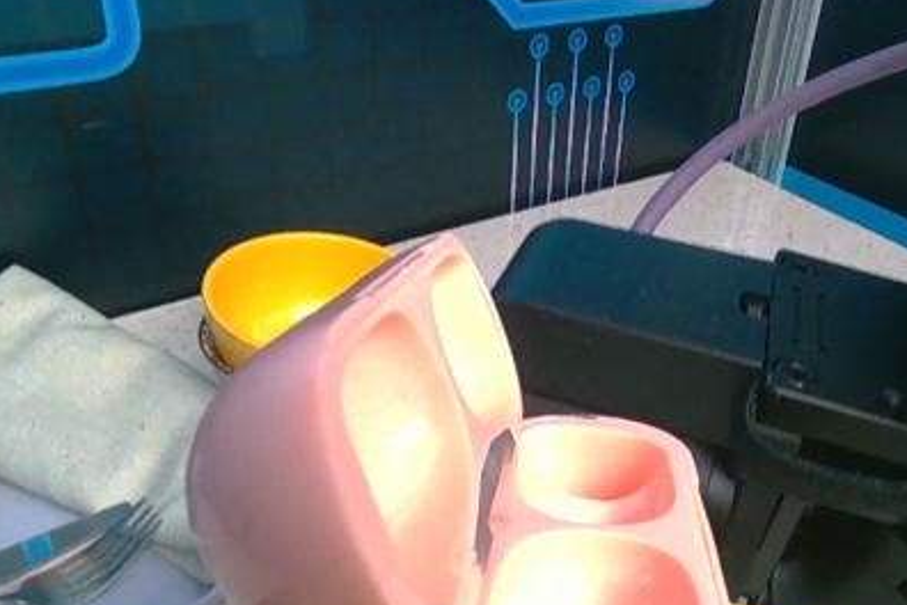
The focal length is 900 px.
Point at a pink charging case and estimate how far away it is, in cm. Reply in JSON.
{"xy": [388, 516], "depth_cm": 5.7}
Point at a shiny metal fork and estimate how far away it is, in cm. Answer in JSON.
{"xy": [62, 585], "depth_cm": 35.9}
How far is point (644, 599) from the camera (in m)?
0.065
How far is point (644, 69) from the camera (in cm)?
73.3
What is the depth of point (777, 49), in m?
0.793
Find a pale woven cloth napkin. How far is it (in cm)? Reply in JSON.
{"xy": [67, 409], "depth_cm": 42.3}
